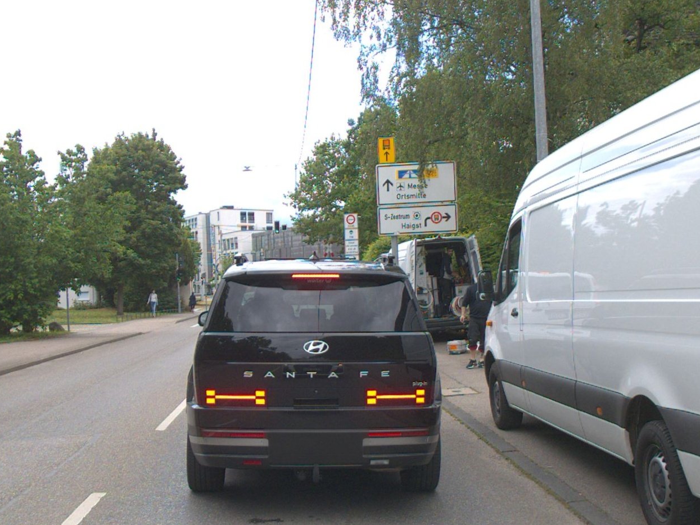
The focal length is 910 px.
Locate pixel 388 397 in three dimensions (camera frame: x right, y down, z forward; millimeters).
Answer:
(257, 858, 6063)

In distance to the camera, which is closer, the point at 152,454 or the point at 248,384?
the point at 248,384

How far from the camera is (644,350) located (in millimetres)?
5583

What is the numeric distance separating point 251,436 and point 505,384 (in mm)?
4188

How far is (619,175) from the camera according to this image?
6.14 m

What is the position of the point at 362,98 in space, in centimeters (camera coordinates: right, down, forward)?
(31, -407, 2378)

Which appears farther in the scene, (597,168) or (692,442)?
(597,168)

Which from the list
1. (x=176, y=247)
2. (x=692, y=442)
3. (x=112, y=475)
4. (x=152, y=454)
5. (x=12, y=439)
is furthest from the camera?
(x=176, y=247)

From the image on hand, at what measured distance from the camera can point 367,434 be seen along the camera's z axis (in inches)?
236

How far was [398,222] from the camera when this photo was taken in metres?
23.1

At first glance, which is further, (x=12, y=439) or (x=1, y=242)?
(x=1, y=242)

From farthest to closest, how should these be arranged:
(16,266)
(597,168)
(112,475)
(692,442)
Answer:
(16,266) > (112,475) > (597,168) > (692,442)

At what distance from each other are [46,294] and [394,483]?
96.3ft

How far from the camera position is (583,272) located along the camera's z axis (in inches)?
266

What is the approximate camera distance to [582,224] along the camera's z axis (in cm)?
691

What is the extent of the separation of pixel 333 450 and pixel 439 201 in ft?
56.9

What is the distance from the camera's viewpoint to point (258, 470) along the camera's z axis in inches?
283

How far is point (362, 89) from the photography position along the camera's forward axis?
23.6 meters

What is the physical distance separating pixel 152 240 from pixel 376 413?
192ft

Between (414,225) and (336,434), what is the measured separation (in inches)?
680

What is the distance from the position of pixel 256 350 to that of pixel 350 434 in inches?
32.0

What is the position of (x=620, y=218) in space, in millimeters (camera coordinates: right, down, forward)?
(1779, -271, 6054)

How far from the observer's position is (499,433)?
30.9 feet
